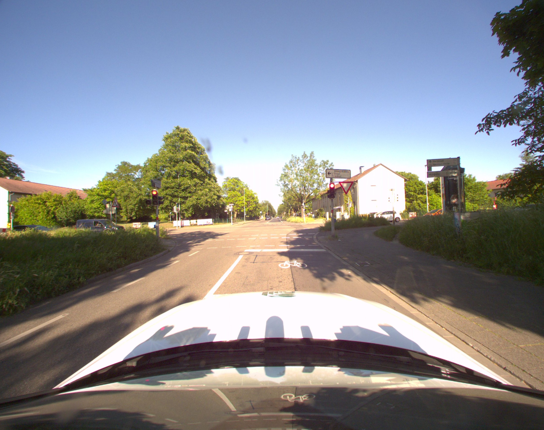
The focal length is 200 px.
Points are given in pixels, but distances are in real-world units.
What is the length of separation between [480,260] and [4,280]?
10575mm

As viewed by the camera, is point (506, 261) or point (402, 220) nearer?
point (506, 261)

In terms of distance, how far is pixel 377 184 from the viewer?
126 ft

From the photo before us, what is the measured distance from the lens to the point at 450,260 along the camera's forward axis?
569cm

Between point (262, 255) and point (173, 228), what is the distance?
90.4 feet

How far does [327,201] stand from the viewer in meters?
57.0

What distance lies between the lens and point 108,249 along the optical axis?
21.6ft

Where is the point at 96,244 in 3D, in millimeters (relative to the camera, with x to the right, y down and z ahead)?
(-6357, 1076, 7218)

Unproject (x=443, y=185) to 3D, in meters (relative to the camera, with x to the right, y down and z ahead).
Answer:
(14.47, -2.45, 17.61)

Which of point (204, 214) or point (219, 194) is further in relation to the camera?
point (204, 214)

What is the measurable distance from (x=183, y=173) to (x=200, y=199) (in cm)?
506

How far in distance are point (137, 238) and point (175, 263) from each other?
9.60 feet

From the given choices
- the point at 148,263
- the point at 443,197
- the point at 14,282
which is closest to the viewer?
the point at 14,282

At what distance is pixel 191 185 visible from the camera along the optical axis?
104 feet

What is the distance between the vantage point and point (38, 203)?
32236 mm

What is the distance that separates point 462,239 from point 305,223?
79.7 feet

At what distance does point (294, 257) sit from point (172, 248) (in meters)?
7.08

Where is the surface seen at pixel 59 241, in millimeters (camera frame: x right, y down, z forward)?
(-7347, 925, 6914)

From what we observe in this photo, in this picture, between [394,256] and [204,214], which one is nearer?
[394,256]

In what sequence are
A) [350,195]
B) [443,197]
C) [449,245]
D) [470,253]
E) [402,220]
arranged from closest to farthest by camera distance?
[470,253], [449,245], [402,220], [443,197], [350,195]

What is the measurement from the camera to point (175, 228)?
1260 inches

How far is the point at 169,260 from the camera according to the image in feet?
25.1

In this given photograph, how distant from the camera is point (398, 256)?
6524 mm
